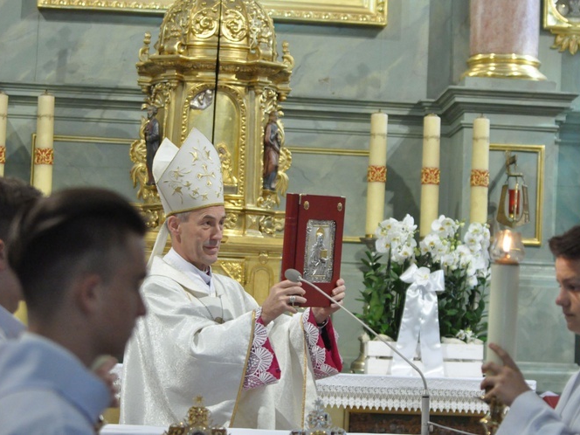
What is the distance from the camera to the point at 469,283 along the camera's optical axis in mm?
6460

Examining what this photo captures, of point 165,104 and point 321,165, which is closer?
point 165,104

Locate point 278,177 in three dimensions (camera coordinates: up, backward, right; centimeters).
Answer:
(26, -667, -8)

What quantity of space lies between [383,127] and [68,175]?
2.61 metres

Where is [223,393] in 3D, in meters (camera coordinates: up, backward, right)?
(-0.74, -4.27, -0.28)

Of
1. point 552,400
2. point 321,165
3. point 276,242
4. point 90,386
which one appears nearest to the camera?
point 90,386

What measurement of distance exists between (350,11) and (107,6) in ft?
6.60

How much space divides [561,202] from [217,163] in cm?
404

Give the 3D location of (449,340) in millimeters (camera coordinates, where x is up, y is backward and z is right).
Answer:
(-760, -6307, 988)

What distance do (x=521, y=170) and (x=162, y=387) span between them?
4351 millimetres

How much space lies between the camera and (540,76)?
315 inches

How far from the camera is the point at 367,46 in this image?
8549 millimetres

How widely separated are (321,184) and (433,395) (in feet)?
9.14

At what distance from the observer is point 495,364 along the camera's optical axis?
2.41 m

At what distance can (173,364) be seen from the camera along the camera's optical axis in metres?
4.31

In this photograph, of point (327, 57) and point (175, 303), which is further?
point (327, 57)

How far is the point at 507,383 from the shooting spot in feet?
8.31

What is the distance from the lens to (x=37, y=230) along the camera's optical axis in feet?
5.52

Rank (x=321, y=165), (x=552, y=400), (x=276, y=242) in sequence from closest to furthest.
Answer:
(x=552, y=400), (x=276, y=242), (x=321, y=165)

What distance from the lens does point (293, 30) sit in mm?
8492

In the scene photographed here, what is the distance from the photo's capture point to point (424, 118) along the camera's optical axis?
758cm

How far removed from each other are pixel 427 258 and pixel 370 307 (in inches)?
18.9

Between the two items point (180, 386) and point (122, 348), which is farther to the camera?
point (180, 386)
